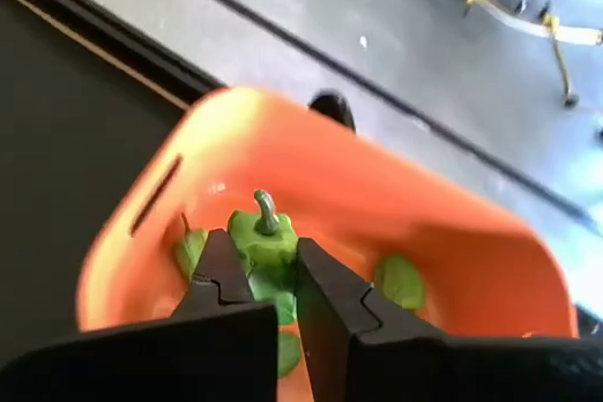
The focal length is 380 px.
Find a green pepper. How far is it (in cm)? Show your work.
Location: (399, 282)
Endpoints: (383, 259), (420, 306)
Apparent span = sqrt((420 - 383)**2 + (306 - 259)**2) = 60 px
True span ~ 3.8 cm
Depth = focal length * true span / apparent span = 380 * 3.8 / 60 = 24.1 cm
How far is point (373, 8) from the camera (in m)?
2.08
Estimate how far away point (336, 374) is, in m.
0.07
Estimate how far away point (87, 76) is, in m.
0.28
